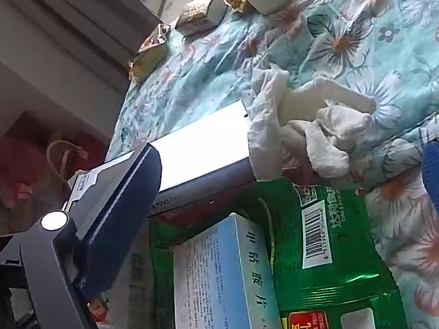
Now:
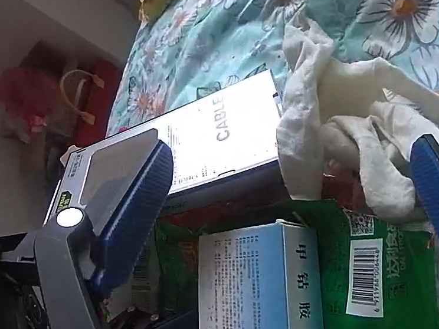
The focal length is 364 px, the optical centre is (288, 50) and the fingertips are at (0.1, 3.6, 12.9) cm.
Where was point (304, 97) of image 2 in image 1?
[266, 105]
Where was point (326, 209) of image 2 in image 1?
[281, 188]
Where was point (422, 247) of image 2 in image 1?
[357, 201]
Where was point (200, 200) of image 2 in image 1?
[187, 195]
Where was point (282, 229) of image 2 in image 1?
[235, 221]
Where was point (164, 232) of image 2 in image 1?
[158, 234]
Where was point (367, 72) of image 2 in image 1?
[311, 87]
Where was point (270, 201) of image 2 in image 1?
[242, 191]
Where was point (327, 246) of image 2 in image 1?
[285, 219]
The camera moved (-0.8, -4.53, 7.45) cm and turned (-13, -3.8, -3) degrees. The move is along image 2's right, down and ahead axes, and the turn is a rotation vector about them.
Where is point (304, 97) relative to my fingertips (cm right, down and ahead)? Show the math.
Match in image 1: (266, 105)
Lens distortion: small
Without the rotation = (266, 105) rotated by (13, 3.8, 3) degrees = (290, 21)
Disparity in y = 21 − 97 = -76 px
Pixels from centre = 21 − 50 = -29 px
Depth = (focal length × move down − pixels from centre × move ahead) ÷ disparity = (364 × (-4.53) − (-29) × 7.45) ÷ (-76) = (-1648.92 − (-216.05)) ÷ (-76) = -1432.87 ÷ (-76) = 18.9 cm
Right of the camera = (x − centre x) × depth ÷ focal length = (304 − 288) × 18.9 ÷ 364 = 0.8 cm
Down from the camera = (y − centre y) × depth ÷ focal length = (97 − 50) × 18.9 ÷ 364 = 2.4 cm
From the fingertips = (right, down, depth) − fingertips = (0.8, 2.4, 18.9) − (0.1, 3.6, 12.9) = (0.7, -1.2, 6.0) cm
If I closed now, would that point be between the fingertips? no
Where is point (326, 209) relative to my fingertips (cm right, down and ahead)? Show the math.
Match in image 1: (281, 188)
Lens distortion: noticeable, but triangulation still works here
Without the rotation = (281, 188) rotated by (13, 3.8, 3) degrees = (300, 100)
Disparity in y = 100 − 209 = -109 px
Pixels from centre = 100 − 50 = 50 px
Depth = (focal length × move down − pixels from centre × move ahead) ÷ disparity = (364 × (-4.53) − 50 × 7.45) ÷ (-109) = (-1648.92 − 372.5) ÷ (-109) = -2021.42 ÷ (-109) = 18.5 cm
Right of the camera ≈ 2.0 cm
Down from the camera ≈ 8.7 cm
From the fingertips = (right, down, depth) − fingertips = (2.0, 8.7, 18.5) − (0.1, 3.6, 12.9) = (1.9, 5.1, 5.6) cm
If I closed now, would that point be between the fingertips? no
